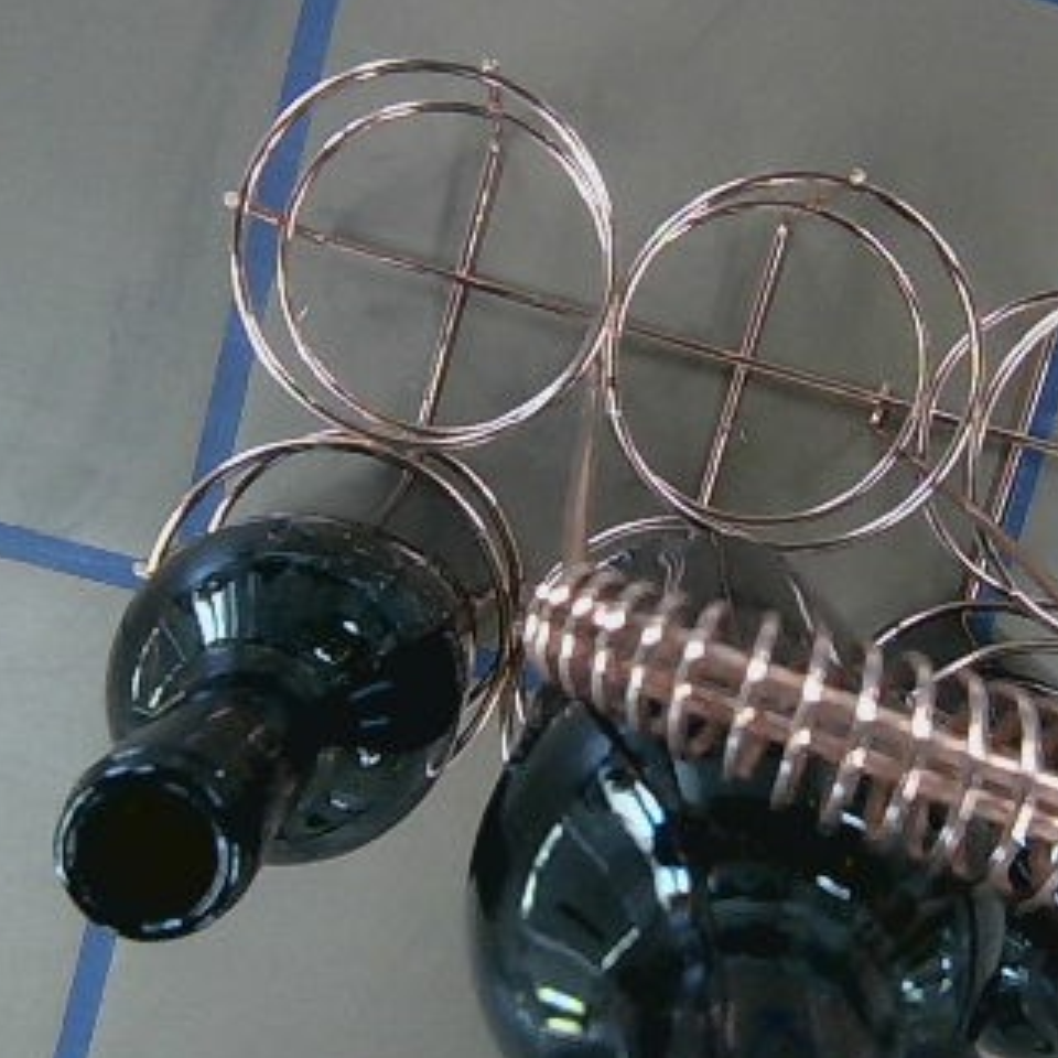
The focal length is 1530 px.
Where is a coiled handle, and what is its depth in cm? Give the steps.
Location: (990, 781)
Edges: (916, 859), (991, 683)
Size in pixels = √((991 - 916)² + (859 - 683)²) = 191 px
Actual size ≈ 2.0 cm
Depth = focal length × actual size / size in pixels = 1530 × 2.0 / 191 = 16.0 cm
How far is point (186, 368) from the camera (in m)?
0.455
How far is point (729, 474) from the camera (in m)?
0.464
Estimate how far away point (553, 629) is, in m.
0.156
